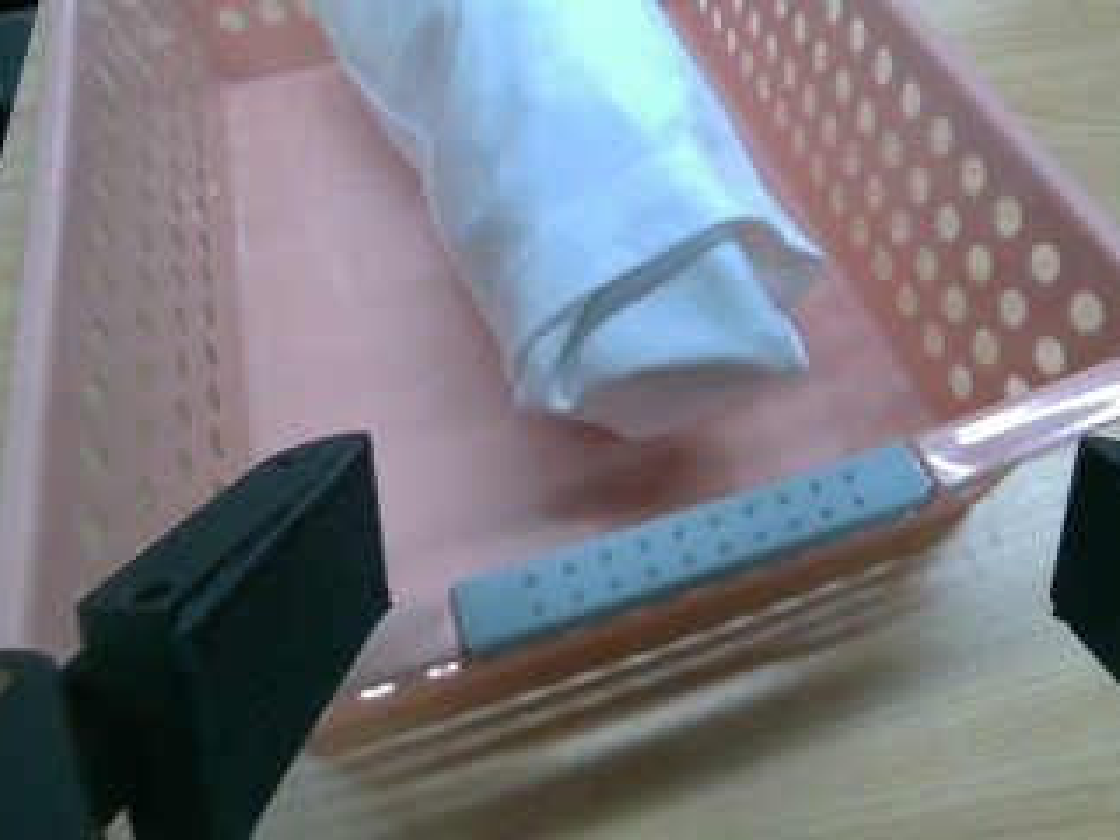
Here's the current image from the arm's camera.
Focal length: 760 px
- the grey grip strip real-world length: 78 mm
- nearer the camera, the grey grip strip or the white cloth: the grey grip strip
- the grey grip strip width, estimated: 11 mm
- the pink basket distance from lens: 244 mm
